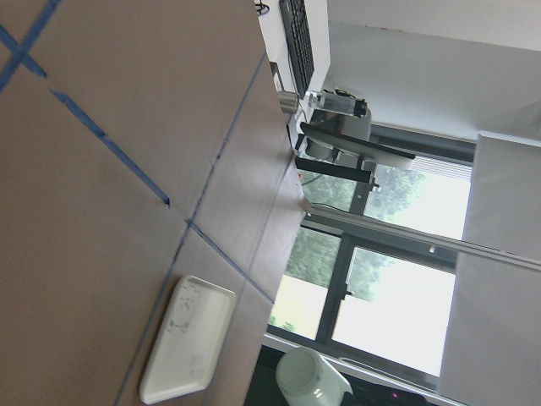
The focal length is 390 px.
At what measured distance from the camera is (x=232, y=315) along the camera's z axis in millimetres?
1027

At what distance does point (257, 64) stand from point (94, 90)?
0.448m

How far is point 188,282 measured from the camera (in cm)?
73.9

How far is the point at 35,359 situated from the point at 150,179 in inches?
10.16

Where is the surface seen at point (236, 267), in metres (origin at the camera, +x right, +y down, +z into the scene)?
(-0.086, 0.155, 0.976)

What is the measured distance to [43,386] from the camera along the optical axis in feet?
1.494

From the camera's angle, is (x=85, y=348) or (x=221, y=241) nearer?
(x=85, y=348)

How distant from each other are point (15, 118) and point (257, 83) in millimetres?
552

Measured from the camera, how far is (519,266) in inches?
50.79

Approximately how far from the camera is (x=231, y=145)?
782 mm

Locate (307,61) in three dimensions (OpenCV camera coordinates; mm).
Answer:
(133, -527, 1438)

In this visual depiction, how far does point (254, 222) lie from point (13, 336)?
67.0 centimetres

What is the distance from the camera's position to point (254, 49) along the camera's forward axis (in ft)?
2.547

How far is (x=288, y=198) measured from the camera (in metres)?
1.288

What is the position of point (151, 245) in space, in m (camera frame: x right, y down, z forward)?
(-0.182, 0.062, 0.601)

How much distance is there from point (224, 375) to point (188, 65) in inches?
33.09

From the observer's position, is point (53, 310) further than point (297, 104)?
No

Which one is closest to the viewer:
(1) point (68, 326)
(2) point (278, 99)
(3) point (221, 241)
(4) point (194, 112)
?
(1) point (68, 326)

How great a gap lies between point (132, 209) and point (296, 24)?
3.048 feet

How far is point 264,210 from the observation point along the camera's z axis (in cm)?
107.6

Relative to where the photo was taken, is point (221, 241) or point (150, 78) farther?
point (221, 241)

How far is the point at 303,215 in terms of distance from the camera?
1553 mm

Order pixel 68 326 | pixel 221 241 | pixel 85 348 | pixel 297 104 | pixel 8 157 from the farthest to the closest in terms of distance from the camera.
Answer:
pixel 297 104, pixel 221 241, pixel 85 348, pixel 68 326, pixel 8 157
